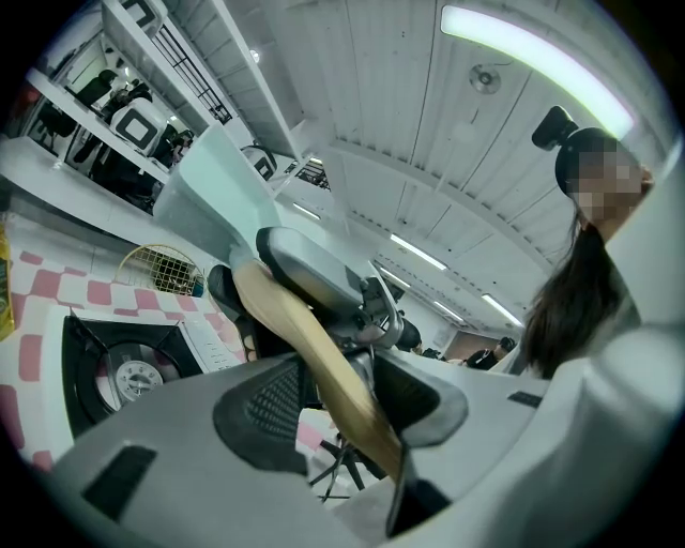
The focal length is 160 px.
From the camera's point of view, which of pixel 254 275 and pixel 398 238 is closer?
pixel 254 275

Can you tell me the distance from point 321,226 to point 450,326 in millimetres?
5596

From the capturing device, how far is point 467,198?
161.4cm

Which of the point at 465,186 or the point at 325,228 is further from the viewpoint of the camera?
the point at 325,228

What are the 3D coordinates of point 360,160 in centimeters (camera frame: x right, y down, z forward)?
(26.3, -162.1, 200.7)

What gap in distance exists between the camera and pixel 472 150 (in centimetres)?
112.2

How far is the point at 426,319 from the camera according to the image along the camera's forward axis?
16.813ft

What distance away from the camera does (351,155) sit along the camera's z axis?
200.6 cm

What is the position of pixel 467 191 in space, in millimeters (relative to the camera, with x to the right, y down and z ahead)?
(1560, -1034, 1581)

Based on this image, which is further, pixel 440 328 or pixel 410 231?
pixel 440 328

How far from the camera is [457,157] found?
131.2 cm

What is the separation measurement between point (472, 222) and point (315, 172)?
14.287ft

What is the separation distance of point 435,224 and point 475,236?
2.278 ft

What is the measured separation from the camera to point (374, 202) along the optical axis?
3.092 m

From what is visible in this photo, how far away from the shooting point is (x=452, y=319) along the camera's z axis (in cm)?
494.2

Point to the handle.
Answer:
[320, 364]

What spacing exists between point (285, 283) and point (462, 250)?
3.337m

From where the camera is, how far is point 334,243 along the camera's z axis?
488.5cm

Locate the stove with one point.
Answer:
[119, 368]
